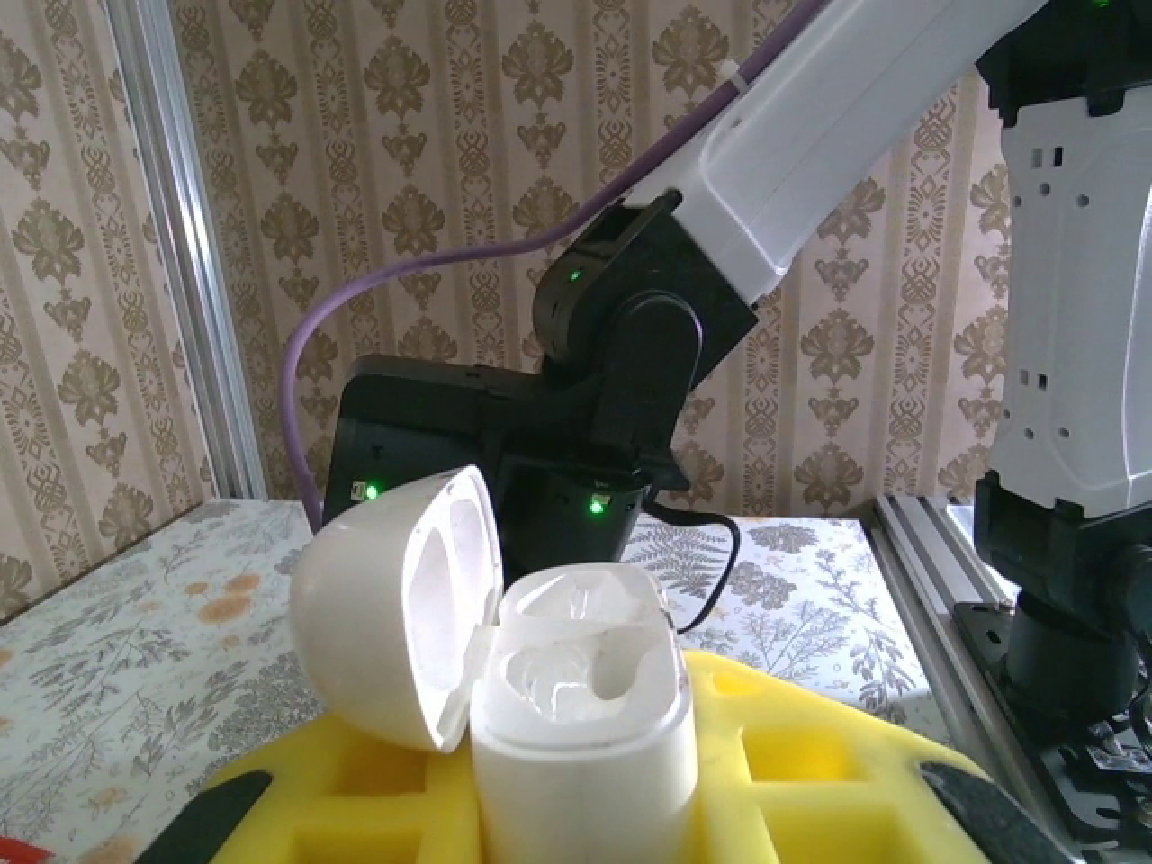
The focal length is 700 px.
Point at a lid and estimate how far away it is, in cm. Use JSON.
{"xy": [398, 585], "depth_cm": 5.8}
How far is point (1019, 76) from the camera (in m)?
0.317
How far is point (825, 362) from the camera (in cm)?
68.6
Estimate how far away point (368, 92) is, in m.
0.685
